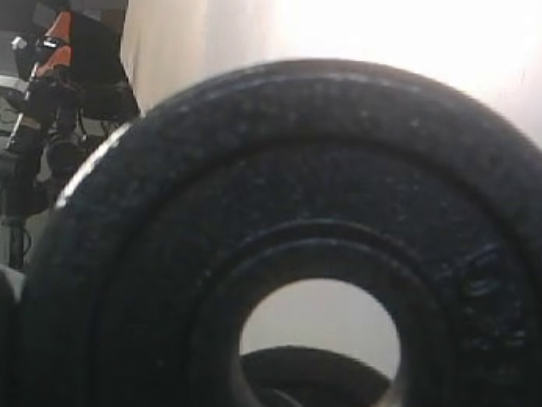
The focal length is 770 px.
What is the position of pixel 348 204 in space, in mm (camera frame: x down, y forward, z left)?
(0, 99, -10)

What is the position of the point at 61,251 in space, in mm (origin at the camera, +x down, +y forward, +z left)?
(6, 99, 26)

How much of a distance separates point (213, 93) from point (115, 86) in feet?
7.61

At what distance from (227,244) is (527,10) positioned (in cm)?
24.2

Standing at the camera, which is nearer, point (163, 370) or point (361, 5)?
point (163, 370)

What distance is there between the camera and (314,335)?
1.652 feet

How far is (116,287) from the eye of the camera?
0.325ft

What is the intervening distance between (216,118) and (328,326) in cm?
39.5

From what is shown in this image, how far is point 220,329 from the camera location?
100 mm

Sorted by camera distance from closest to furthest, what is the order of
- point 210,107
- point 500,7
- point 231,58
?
point 210,107 → point 500,7 → point 231,58

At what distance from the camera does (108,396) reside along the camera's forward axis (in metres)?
0.10

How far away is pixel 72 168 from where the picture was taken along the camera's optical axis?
1509 millimetres

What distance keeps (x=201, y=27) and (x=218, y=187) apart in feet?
3.09

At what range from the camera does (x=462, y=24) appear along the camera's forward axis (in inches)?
13.74

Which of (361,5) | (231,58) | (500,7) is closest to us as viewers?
(500,7)

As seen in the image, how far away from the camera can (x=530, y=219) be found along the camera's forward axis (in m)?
0.10

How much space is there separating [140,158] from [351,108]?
0.03 meters

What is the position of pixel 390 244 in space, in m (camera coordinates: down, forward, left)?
(0.005, 0.099, -0.015)

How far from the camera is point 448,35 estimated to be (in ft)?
1.18

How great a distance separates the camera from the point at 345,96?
0.10m

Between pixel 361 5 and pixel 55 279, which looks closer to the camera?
pixel 55 279

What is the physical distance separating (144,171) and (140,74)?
170.9 cm
